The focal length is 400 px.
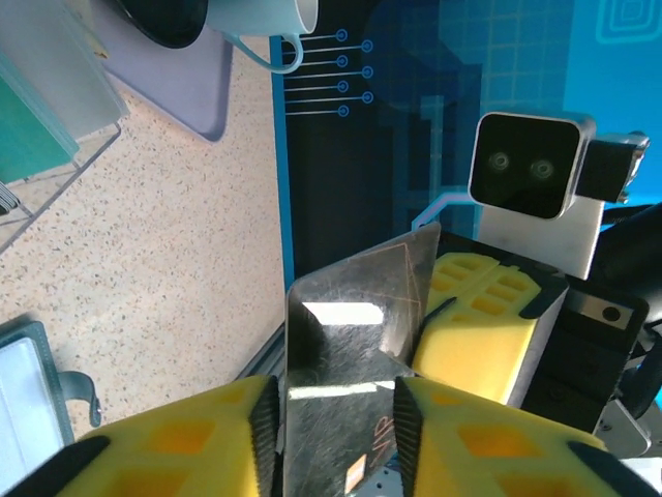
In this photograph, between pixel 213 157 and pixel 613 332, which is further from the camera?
pixel 213 157

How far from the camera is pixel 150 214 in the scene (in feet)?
1.128

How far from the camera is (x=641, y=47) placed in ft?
1.699

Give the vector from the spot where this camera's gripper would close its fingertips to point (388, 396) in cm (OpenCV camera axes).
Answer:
(1.5, 0.7, 1.8)

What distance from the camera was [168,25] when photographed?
33.2 cm

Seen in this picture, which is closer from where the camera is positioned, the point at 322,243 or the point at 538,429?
the point at 538,429

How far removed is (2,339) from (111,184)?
12.6cm

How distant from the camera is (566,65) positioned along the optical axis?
0.549 meters

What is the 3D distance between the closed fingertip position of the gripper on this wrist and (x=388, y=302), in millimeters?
25

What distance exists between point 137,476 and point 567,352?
0.170 meters

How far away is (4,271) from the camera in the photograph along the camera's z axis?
0.227 m

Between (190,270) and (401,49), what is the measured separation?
1.466ft

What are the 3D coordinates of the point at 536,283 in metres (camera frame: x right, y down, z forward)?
(0.078, 0.013, 0.152)

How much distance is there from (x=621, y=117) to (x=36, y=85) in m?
0.645

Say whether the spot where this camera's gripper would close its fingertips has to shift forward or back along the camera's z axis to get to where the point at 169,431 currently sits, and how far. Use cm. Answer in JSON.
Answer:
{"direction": "back", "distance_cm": 2.8}

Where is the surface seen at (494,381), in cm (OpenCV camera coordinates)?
(5.1, 4.2, 12.6)

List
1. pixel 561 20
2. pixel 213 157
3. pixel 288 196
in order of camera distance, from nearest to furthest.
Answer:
pixel 213 157
pixel 561 20
pixel 288 196

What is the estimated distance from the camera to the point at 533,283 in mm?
152

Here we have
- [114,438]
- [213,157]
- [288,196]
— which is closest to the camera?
[114,438]

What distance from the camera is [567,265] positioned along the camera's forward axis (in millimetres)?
178

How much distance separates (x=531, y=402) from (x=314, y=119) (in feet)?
1.862

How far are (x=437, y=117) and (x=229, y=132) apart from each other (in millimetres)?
319

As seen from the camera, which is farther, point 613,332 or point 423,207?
point 423,207

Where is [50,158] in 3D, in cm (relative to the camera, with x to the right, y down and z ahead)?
(-13.2, -4.2, 18.7)

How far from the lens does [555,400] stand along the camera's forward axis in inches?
6.55

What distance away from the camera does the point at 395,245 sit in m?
0.094

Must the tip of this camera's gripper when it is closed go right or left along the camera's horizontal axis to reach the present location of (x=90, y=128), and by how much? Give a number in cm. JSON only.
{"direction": "left", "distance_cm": 12.3}
